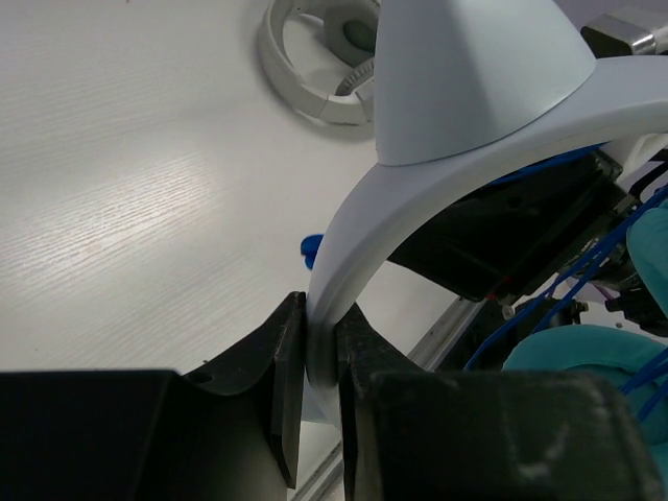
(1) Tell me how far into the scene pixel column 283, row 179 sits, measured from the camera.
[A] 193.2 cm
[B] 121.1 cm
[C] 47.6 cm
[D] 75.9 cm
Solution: [C] 47.6 cm
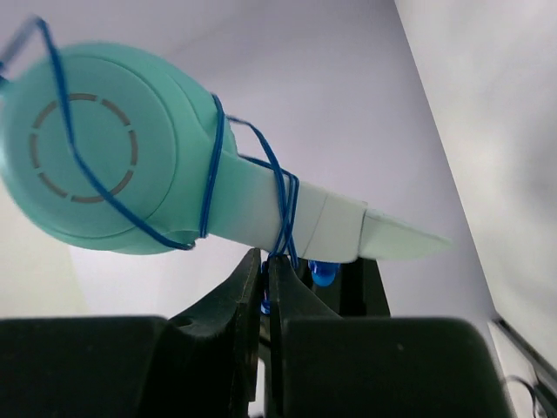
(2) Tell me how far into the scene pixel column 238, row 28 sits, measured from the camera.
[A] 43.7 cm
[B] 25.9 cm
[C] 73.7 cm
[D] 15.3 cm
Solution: [C] 73.7 cm
